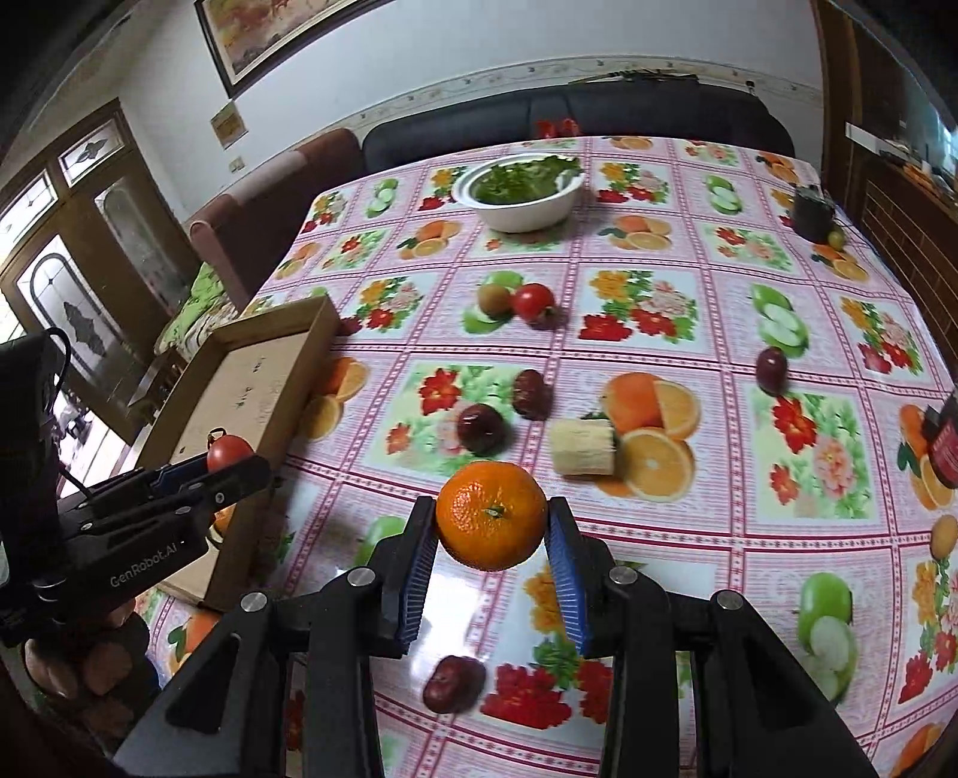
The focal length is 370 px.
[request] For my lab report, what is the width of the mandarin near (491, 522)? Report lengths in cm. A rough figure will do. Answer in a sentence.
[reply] Edge to edge, the mandarin near (491, 522) spans 3 cm.
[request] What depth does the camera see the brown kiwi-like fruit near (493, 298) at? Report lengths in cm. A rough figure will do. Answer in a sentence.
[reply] The depth of the brown kiwi-like fruit near (493, 298) is 28 cm.
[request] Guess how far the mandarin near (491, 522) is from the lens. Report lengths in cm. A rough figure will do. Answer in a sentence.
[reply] The mandarin near (491, 522) appears at a camera distance of 10 cm.
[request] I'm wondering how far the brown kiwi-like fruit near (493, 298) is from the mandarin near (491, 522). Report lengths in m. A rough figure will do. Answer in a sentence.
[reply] The distance separating the mandarin near (491, 522) and the brown kiwi-like fruit near (493, 298) is roughly 0.22 m.
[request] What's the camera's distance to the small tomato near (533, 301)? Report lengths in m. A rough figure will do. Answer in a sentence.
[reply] Measured from the camera, the small tomato near (533, 301) is 0.26 m away.
